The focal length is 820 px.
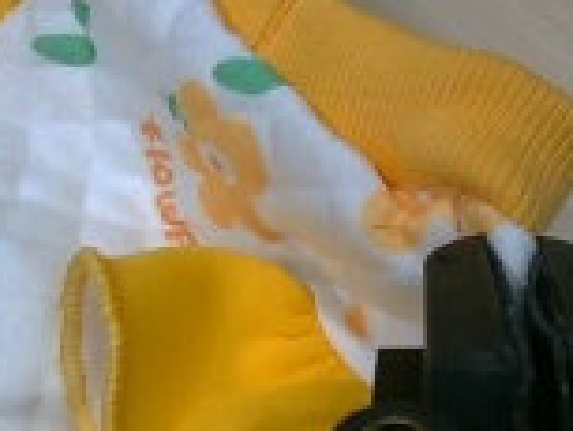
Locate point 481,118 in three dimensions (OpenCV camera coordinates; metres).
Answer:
(0.025, -0.013, 0.104)

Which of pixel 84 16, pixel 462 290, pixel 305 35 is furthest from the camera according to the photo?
pixel 84 16

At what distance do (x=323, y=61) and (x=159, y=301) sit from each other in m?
0.041

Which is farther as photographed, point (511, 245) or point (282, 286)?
point (282, 286)

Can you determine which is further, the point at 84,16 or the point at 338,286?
the point at 84,16

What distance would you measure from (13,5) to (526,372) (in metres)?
0.143

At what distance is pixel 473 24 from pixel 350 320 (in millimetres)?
118

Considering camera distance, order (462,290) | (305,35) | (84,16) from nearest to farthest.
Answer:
1. (462,290)
2. (305,35)
3. (84,16)

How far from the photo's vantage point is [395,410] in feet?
0.234

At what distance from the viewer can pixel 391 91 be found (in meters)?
0.112

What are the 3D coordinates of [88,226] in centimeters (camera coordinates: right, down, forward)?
(-3.3, 0.2, 15.0)

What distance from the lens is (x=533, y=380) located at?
0.082 metres

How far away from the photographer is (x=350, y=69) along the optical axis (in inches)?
4.60

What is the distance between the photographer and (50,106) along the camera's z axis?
0.159 metres

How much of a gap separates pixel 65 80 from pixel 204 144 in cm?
3.9

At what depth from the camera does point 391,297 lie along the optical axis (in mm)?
117

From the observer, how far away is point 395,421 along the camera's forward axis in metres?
0.070

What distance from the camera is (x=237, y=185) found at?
13.2cm

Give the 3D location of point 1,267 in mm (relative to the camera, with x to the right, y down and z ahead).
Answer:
(-42, 8, 133)

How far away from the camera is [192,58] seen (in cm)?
13.0

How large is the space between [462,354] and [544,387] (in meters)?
0.012
